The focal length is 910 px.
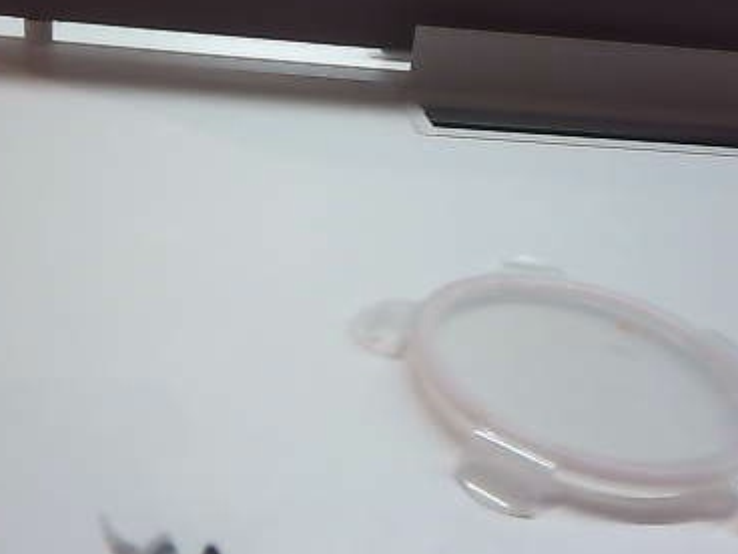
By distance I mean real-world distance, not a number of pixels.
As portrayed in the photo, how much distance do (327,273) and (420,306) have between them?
54mm

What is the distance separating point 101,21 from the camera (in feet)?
2.418

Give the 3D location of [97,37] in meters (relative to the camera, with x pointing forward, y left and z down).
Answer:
(0.796, 0.246, -0.217)

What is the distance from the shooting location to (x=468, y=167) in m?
0.656

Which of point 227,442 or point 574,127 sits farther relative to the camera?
point 574,127

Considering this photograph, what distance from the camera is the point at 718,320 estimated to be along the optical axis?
1.697ft

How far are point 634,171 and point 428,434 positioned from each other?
0.382 m

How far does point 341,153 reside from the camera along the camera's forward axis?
0.644 metres

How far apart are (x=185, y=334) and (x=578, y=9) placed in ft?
1.765

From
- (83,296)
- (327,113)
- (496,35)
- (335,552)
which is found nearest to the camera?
(335,552)

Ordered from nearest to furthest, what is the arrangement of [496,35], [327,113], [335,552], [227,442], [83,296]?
[335,552]
[227,442]
[83,296]
[327,113]
[496,35]

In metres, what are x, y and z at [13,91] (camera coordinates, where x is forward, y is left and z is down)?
(0.653, 0.265, -0.138)

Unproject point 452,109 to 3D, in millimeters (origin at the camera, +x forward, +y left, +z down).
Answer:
(759, -69, -139)

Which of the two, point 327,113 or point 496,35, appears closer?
point 327,113

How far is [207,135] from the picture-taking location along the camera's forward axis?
0.634 m

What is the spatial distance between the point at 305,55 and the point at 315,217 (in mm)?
338

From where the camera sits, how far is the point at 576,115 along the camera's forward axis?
797mm

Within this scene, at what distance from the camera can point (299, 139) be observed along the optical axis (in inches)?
25.81

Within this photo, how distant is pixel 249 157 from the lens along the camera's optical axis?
61.2 cm

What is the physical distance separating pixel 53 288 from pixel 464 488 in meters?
0.217

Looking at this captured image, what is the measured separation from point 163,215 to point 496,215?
0.212m

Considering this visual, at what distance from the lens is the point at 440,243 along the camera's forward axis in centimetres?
54.3

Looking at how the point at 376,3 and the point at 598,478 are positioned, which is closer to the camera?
the point at 598,478
